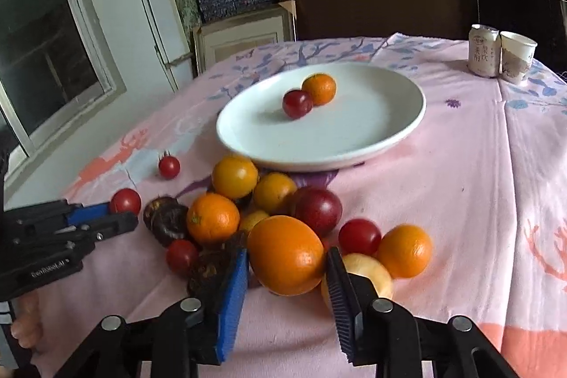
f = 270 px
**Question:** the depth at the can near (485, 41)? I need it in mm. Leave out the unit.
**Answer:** 322

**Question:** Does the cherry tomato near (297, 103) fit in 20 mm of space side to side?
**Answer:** No.

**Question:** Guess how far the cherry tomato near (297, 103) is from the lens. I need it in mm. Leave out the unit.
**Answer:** 323

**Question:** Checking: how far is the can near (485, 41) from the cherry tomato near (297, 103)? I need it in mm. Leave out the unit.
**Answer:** 356

